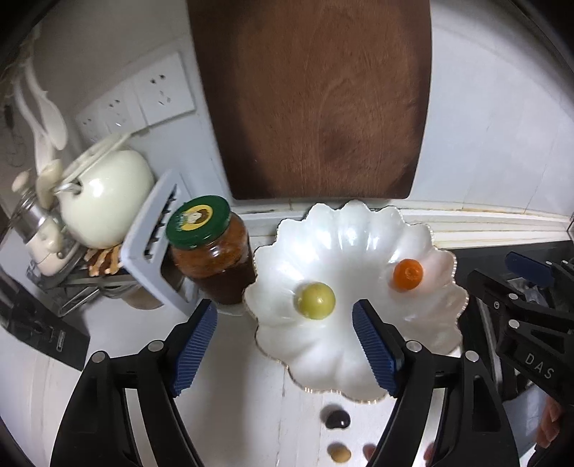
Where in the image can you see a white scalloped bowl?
(362, 359)

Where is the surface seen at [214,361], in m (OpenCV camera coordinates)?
(-0.096, 0.161, 0.262)

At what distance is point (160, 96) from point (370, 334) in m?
0.340

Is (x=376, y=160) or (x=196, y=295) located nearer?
(x=376, y=160)

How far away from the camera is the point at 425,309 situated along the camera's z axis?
0.251m

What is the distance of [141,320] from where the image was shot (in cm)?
31.1

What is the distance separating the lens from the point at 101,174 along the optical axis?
0.184m

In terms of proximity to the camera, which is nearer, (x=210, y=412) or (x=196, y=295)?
(x=210, y=412)

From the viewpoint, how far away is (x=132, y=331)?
11.70 inches

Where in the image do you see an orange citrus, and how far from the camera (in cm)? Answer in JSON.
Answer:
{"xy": [408, 274], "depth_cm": 26.4}

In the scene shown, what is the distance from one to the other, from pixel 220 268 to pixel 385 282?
23.0cm

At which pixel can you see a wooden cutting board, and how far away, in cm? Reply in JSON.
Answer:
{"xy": [315, 108], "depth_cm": 21.2}

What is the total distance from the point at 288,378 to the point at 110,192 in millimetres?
315

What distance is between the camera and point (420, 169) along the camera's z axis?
283mm

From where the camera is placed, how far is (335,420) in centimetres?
18.0

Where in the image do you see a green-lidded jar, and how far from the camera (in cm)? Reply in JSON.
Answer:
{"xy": [211, 248], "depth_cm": 23.1}

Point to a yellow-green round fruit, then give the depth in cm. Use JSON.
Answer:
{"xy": [315, 300], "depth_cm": 25.5}

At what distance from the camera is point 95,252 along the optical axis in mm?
246

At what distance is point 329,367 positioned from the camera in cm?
22.6

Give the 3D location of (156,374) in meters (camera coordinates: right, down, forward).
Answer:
(-0.042, 0.043, 0.054)

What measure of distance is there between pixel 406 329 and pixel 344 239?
0.553 feet

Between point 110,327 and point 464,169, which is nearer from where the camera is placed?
point 464,169
